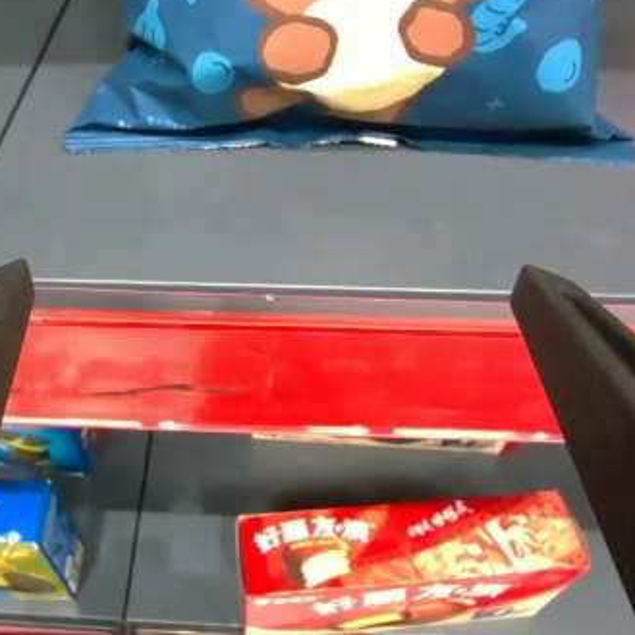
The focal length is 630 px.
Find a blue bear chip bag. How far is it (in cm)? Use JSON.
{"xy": [302, 51], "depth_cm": 20.8}
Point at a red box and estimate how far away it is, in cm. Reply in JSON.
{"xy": [464, 560], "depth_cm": 44.5}
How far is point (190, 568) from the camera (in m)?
0.54
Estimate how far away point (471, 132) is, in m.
0.24
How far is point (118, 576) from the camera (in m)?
0.54
